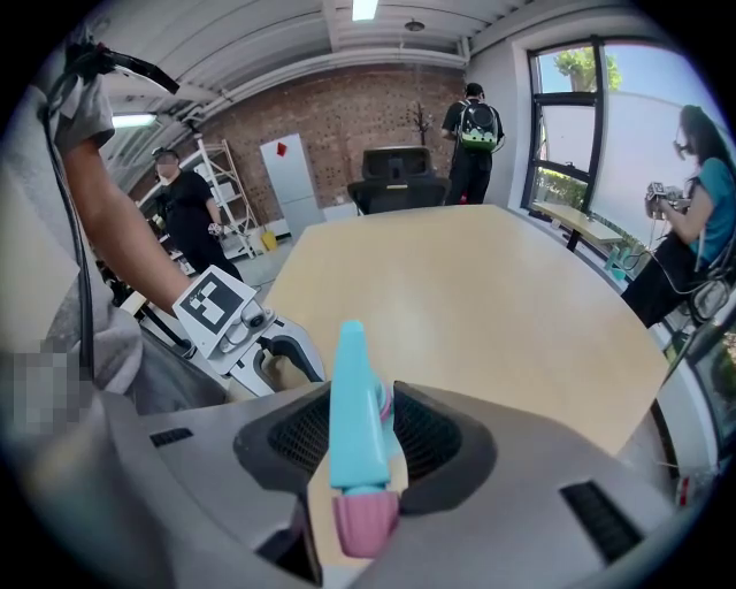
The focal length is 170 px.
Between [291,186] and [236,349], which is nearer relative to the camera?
[236,349]

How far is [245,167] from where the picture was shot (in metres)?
2.04

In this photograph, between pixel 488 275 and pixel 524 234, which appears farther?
pixel 524 234

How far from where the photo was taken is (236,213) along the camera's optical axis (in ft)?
8.04

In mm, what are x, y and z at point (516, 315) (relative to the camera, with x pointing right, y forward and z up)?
(301, 291, -28)

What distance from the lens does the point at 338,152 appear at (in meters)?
2.13

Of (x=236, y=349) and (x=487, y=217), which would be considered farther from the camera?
(x=487, y=217)

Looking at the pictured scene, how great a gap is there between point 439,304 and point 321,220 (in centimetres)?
256.8

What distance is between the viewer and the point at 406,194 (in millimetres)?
748

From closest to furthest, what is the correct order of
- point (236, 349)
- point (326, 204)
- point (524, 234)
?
1. point (236, 349)
2. point (524, 234)
3. point (326, 204)

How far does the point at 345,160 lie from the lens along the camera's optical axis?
2222 millimetres

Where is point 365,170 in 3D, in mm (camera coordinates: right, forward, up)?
(-17, 710, 621)

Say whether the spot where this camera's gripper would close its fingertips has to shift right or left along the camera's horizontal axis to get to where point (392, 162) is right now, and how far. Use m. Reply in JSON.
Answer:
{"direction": "right", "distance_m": 0.106}

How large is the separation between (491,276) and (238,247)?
3.67m

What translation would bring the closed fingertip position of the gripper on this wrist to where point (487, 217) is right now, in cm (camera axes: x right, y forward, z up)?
(53.3, 53.6, 42.6)

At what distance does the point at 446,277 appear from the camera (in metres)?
0.40

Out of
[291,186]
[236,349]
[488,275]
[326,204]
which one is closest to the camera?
[236,349]

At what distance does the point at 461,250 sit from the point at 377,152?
1.853ft

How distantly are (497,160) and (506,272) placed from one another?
2558 mm

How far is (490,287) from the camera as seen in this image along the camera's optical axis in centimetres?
35.3

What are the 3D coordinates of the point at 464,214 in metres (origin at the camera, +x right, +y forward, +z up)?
(0.432, 0.683, 0.396)

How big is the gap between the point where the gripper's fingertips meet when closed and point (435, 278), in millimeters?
352

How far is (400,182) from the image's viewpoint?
68.4cm

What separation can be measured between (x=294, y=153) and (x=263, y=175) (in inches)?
39.24

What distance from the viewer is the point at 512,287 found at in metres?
0.34

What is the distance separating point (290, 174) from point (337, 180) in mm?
847
